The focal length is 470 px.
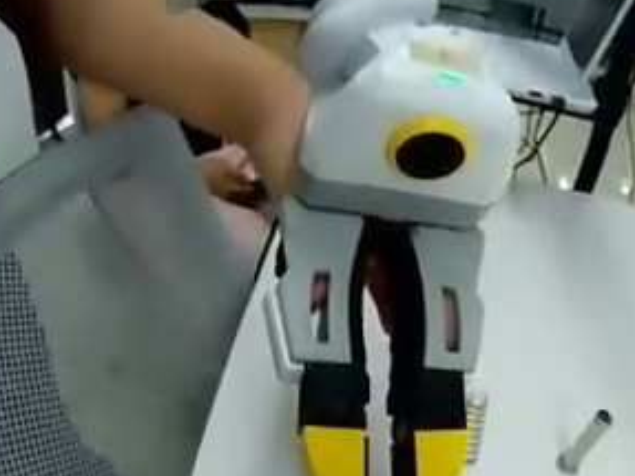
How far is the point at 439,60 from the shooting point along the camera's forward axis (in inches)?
5.37

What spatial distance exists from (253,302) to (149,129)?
0.159 metres

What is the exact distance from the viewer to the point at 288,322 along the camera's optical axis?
0.159 metres

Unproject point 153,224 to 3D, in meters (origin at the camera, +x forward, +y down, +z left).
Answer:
(0.306, -0.012, 0.111)

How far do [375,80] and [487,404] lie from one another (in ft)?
0.809

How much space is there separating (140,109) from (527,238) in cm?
40.0

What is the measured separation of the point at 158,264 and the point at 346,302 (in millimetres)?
184

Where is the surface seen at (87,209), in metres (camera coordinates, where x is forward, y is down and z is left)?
(0.257, -0.021, 0.138)

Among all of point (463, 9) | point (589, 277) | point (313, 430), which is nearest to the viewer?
point (313, 430)

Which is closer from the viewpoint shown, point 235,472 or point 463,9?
point 235,472

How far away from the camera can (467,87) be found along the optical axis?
0.429ft

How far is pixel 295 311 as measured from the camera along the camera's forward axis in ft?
0.529

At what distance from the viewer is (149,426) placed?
0.261 m

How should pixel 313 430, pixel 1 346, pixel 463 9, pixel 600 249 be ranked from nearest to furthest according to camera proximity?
pixel 313 430, pixel 1 346, pixel 600 249, pixel 463 9

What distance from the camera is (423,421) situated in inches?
5.80

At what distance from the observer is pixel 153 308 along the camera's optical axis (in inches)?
11.54

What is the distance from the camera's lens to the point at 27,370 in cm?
20.2

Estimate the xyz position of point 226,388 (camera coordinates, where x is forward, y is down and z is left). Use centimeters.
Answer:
(30.1, 10.0, 6.3)

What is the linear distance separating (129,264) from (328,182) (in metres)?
0.176

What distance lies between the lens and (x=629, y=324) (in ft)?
1.189

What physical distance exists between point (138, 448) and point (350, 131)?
0.728ft

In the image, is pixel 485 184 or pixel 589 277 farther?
pixel 589 277

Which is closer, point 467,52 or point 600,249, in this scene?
point 467,52
